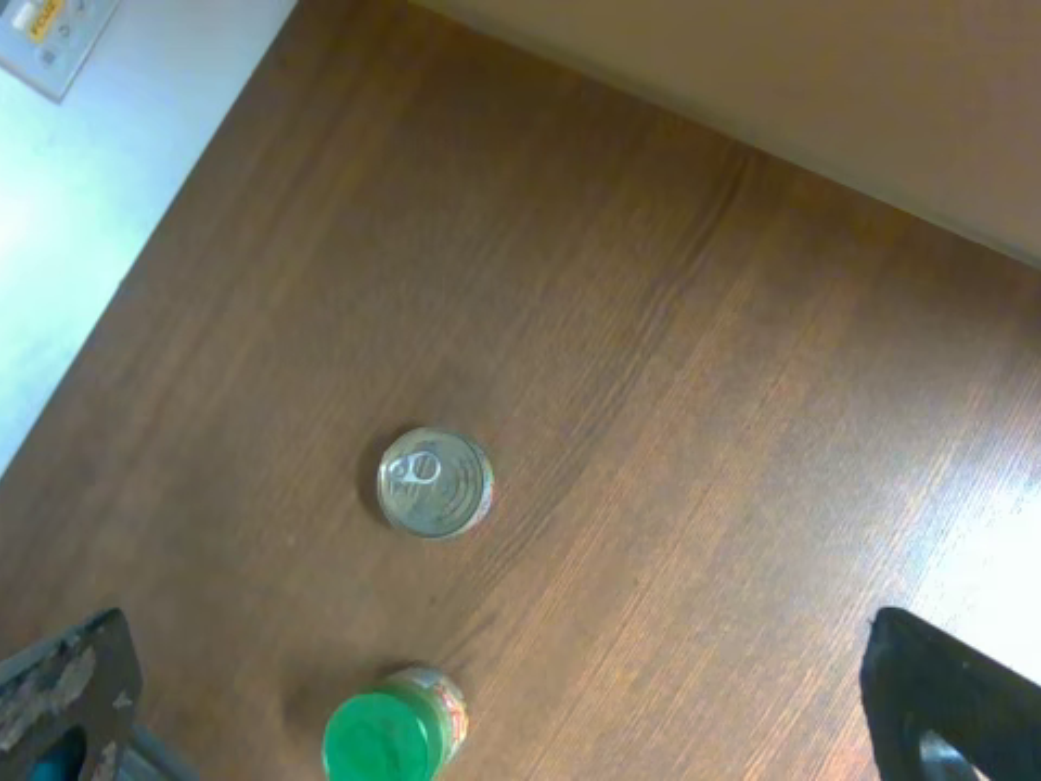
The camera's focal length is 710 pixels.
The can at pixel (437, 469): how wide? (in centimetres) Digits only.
7.9

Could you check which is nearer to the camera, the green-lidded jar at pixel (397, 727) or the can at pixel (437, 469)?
green-lidded jar

